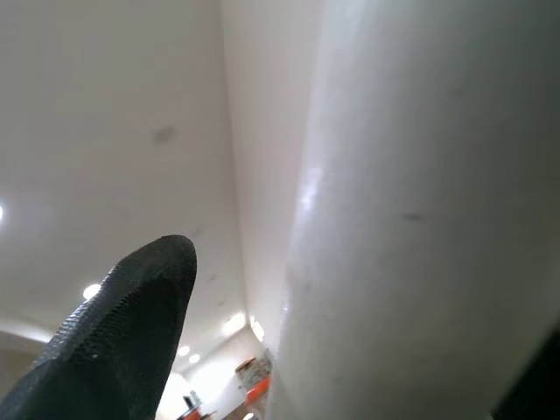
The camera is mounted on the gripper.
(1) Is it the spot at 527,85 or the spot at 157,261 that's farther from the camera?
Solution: It would be the spot at 157,261.
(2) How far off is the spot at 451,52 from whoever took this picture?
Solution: It's about 2.7 inches away.
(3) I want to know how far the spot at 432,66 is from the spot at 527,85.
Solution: 0.9 inches
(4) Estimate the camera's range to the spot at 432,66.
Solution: I'd say 2.8 inches.
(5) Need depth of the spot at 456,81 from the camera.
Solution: About 2.6 inches from the camera.
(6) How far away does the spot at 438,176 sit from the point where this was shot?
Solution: Its depth is about 2.6 inches.
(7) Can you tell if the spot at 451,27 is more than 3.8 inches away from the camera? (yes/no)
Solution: no
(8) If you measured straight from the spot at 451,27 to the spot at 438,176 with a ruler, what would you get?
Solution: Straight line: 1.1 inches.
